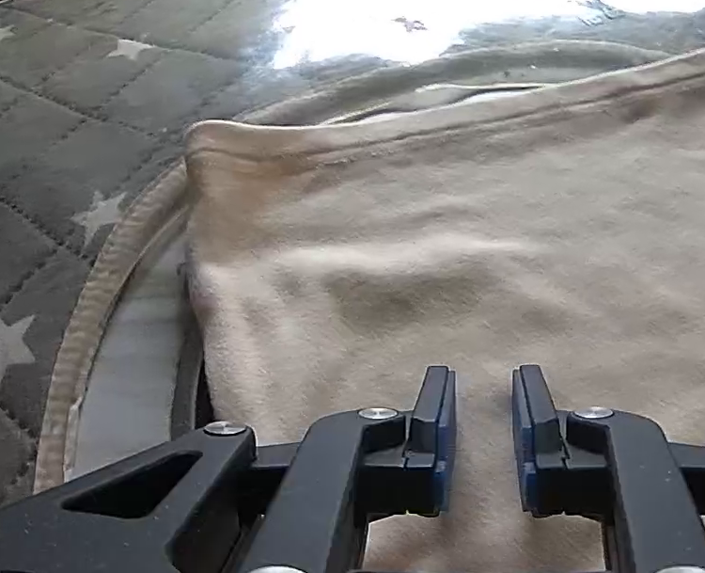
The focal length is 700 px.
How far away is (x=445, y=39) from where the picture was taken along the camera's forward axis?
289 millimetres

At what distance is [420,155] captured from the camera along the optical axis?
238mm

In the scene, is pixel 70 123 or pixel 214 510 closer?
pixel 214 510

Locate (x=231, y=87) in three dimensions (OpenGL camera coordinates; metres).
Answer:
(-0.052, 0.082, -0.284)

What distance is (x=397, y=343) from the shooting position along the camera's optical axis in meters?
0.190

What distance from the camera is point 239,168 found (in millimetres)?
230

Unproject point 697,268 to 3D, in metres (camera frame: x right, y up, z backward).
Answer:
(0.102, 0.004, -0.191)

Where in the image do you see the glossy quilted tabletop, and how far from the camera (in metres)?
(7, 119), 0.295 metres

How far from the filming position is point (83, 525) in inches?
2.92

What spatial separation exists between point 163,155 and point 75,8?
7.00 inches

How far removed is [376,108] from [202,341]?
116mm

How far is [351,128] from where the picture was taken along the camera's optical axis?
0.814 feet

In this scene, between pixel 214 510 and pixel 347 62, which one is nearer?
pixel 214 510

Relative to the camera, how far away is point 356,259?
0.210 metres

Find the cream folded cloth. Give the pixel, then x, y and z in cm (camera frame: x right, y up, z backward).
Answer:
(571, 213), at (6.9, 2.3, -21.3)

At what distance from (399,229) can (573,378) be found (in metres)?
0.074

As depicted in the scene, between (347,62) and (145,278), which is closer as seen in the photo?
(145,278)

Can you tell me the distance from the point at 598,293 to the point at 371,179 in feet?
0.278

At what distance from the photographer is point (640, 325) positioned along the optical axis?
182 mm
